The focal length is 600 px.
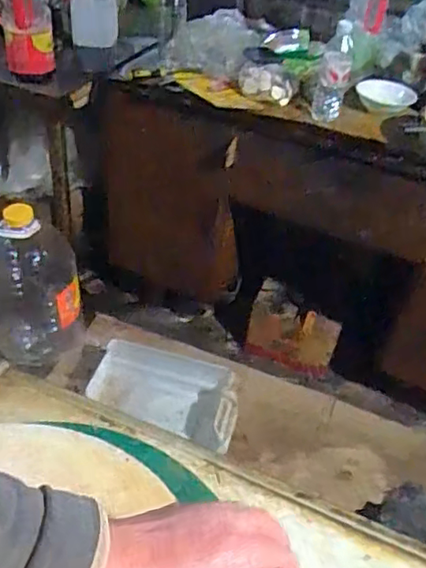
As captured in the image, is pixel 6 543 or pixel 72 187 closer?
pixel 6 543

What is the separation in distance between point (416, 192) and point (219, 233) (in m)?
0.663

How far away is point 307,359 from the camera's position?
203.4 cm

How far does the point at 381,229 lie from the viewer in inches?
69.23

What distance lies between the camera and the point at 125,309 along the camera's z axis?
88.88 inches

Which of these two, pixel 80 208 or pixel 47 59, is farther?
pixel 80 208

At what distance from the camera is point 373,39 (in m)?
1.922

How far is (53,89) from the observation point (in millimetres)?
1657

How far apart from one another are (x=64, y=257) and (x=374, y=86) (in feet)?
3.540

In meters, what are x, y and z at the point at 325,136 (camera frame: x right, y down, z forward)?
(0.314, -0.414, 1.693)

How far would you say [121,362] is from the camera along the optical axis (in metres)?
1.866

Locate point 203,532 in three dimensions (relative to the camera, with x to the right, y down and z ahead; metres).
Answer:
(-0.007, 0.174, 0.424)

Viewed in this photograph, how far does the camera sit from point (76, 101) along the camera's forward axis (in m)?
1.673

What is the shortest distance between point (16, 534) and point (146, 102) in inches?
58.99

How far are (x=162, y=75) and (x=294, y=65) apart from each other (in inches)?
15.65

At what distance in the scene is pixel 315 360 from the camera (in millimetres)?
2028

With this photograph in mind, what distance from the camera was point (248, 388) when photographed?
6.551 feet

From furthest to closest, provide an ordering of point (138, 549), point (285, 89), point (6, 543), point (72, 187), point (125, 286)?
point (125, 286), point (72, 187), point (285, 89), point (138, 549), point (6, 543)

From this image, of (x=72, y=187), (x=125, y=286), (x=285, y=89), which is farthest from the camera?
(x=125, y=286)

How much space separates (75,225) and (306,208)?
810 mm

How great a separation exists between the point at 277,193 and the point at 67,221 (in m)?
0.745

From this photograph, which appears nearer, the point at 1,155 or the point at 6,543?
the point at 6,543

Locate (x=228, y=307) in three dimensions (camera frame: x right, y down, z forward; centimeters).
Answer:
(5.4, 8.2, 215.1)
